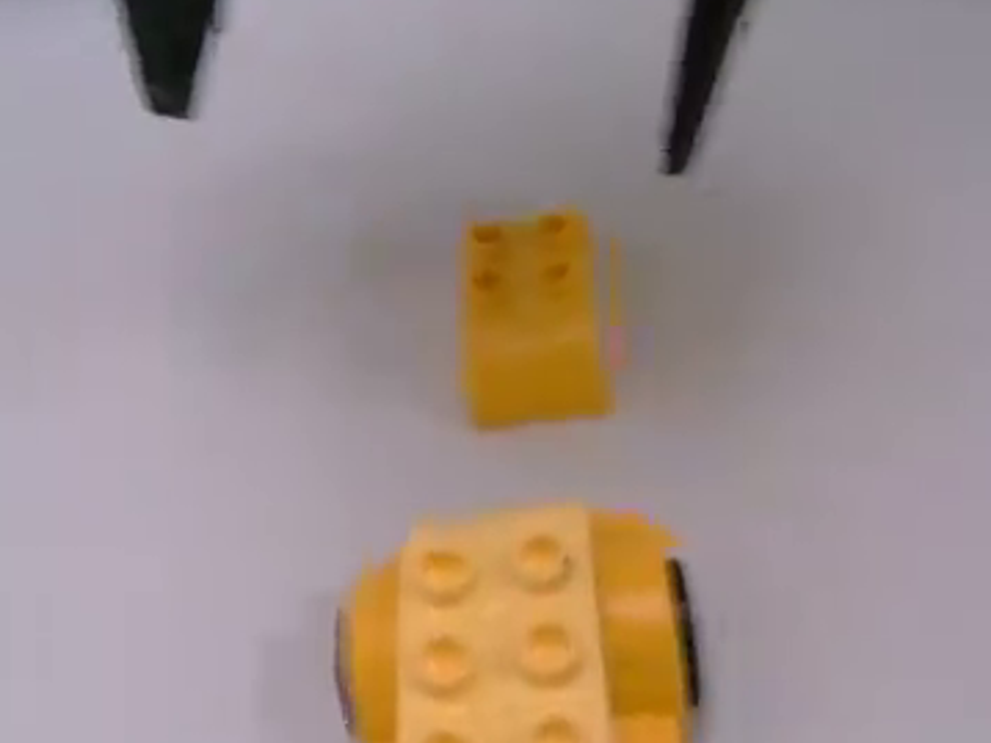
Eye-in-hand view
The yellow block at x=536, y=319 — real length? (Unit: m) Around 0.048 m long.
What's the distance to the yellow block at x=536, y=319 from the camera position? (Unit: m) Roughly 0.238 m from the viewpoint.
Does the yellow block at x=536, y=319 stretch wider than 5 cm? no
